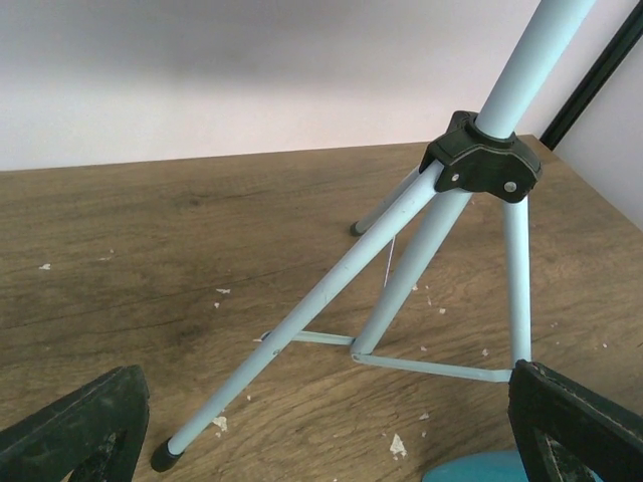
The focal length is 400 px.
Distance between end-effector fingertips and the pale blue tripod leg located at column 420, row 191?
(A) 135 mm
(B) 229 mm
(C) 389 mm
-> (A) 135 mm
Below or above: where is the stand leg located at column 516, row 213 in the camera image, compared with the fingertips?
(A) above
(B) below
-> (A) above
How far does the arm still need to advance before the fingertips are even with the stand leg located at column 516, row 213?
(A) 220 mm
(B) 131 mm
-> (B) 131 mm
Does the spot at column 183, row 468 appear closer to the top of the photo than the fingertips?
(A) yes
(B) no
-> (B) no
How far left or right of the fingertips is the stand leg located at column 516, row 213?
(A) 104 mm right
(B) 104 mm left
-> (A) 104 mm right
